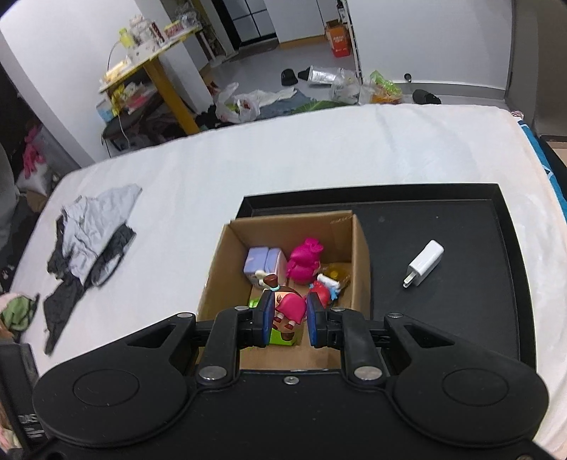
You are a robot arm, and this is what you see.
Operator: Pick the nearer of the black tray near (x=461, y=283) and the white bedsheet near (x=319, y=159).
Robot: The black tray
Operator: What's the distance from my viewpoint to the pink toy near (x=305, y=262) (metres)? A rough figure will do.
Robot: 0.29 m
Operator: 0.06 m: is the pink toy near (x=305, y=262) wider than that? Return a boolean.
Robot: False
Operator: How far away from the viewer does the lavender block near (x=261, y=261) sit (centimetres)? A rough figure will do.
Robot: 31 cm
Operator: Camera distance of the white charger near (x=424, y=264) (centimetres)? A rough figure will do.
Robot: 27 cm
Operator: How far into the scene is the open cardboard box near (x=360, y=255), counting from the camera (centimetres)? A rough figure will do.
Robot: 24 cm
